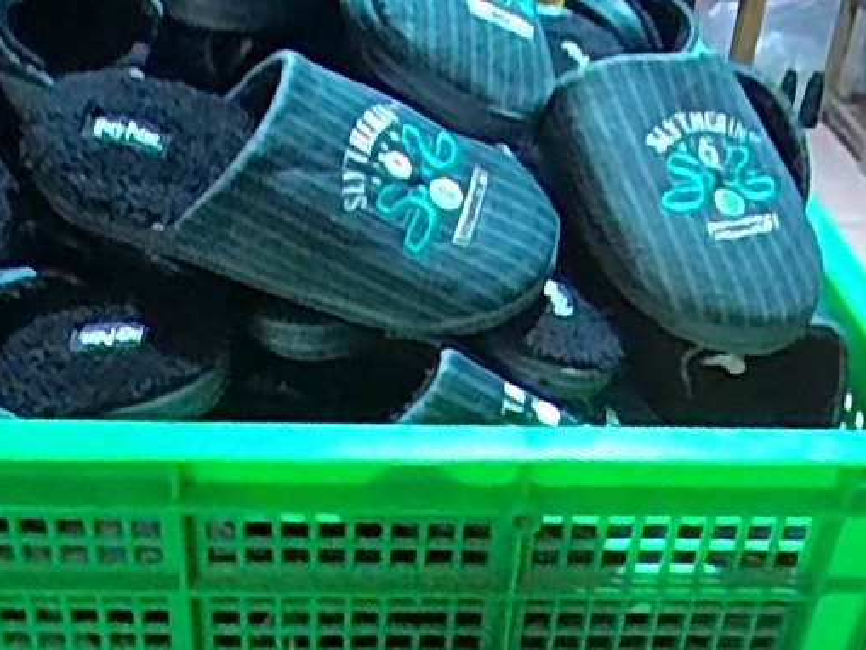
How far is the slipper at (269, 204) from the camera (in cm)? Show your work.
Opposite edges: (44, 92), (554, 269)
Actual size parallel to the image plane ≈ 25.0 cm
Apparent size = √((554 - 44)² + (269 - 92)²) = 540 px
Focal length ≈ 1130 px
Distance = focal length × actual size / apparent size = 1130 × 25.0 / 540 = 52.3 cm
